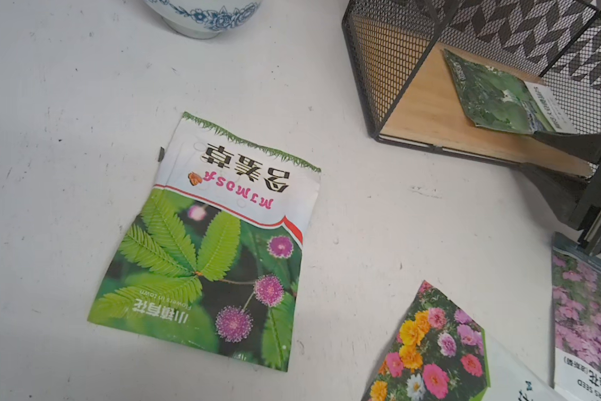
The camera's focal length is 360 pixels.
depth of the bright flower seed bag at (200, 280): 8 in.
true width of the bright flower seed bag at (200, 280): 4 in.
